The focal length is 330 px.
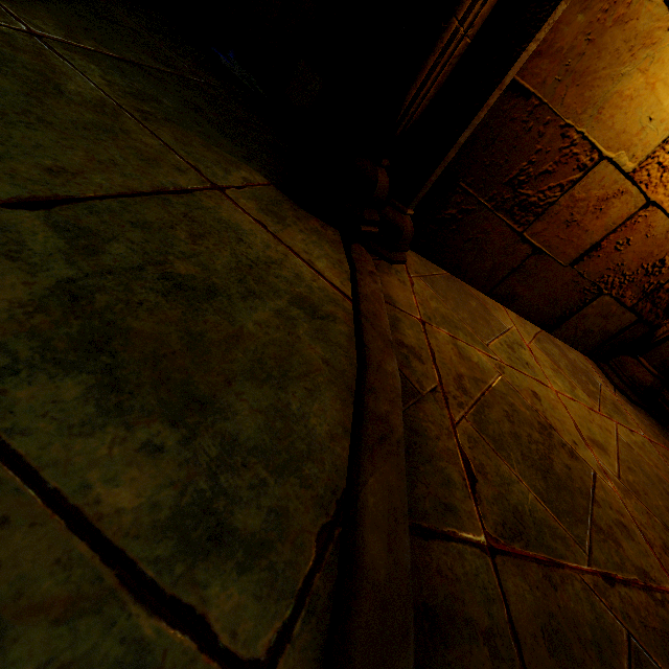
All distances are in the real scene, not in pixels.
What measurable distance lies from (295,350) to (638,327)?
11.6 feet

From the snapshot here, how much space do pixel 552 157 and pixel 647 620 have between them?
2.38 m

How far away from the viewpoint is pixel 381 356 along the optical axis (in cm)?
123

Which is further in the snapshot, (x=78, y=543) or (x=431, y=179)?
(x=431, y=179)

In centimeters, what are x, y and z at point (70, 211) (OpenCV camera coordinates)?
(-74, -35, 94)

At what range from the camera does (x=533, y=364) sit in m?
2.35

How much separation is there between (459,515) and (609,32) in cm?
250

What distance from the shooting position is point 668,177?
2221 millimetres

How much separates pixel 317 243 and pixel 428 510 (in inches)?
48.3

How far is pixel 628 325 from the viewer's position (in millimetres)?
3059

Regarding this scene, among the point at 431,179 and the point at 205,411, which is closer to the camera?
the point at 205,411

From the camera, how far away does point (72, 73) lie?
4.83 feet

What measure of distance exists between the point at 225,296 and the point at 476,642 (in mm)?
1125

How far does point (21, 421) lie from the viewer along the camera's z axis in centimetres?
57

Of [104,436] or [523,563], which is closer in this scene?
[104,436]

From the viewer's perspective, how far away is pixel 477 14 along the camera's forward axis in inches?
58.7

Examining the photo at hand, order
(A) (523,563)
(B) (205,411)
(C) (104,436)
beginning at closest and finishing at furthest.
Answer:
1. (C) (104,436)
2. (B) (205,411)
3. (A) (523,563)

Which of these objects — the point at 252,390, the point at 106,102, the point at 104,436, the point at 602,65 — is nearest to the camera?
the point at 104,436

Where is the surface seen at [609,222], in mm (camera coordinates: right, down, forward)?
(1997, -815, 2426)

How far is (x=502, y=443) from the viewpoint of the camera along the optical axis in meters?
1.45

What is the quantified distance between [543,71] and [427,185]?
2.79ft

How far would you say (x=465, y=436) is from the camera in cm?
134

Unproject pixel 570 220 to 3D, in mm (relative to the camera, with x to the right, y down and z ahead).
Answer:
(1705, -828, 2420)
